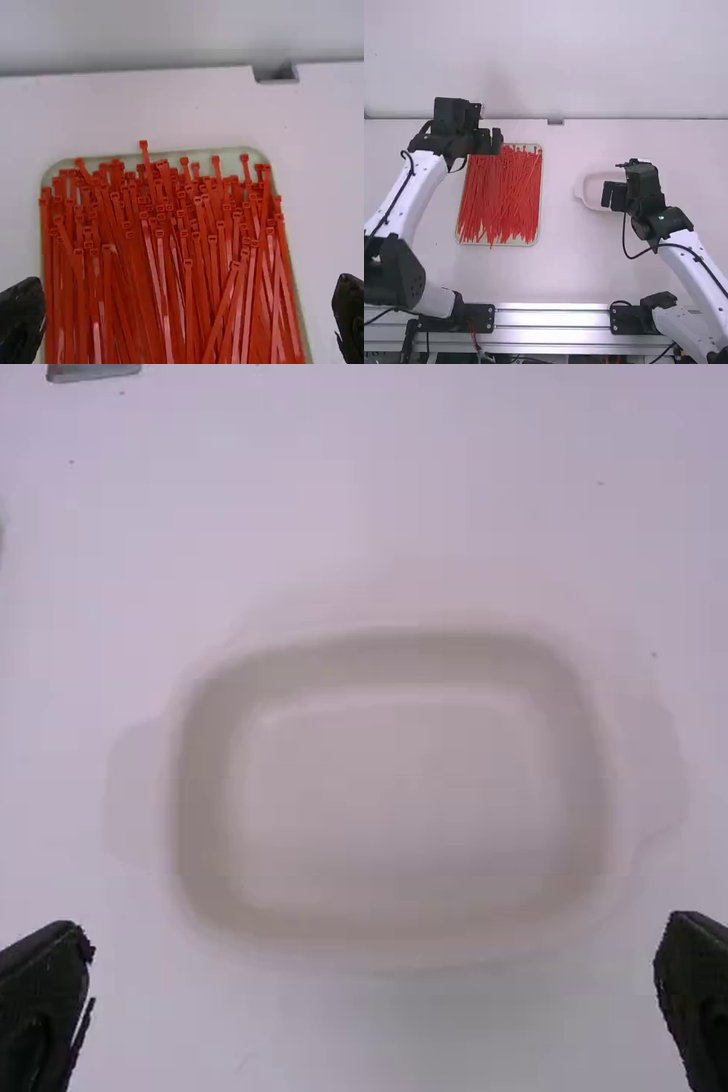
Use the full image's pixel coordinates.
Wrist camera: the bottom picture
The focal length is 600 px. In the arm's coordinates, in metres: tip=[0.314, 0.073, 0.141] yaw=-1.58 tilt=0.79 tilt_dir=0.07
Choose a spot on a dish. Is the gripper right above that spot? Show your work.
Dish: pixel (392, 790)
Where the gripper would land: (408, 947)
Gap right in the picture ≈ -0.007 m
Gap up in the picture ≈ 0.070 m
Picture right, in the arm's axes = (cos(yaw), sin(yaw)) = (cos(-1.58), sin(-1.58)) = (-0.009, -1.000)
Picture up, in the arm's axes = (-sin(yaw), cos(yaw)) = (1.000, -0.009)
Move = gap right × picture right + gap up × picture up = -0.007 × (-0.009, -1.000) + 0.070 × (1.000, -0.009) = (0.070, 0.006) m
New position = tip + move = (0.314, 0.073) + (0.070, 0.006) = (0.384, 0.079) m
Distance to move = √(0.070² + 0.006²) = 0.070 m
Lined up (within 0.02 m)? 0.070 ≥ 0.02, so no
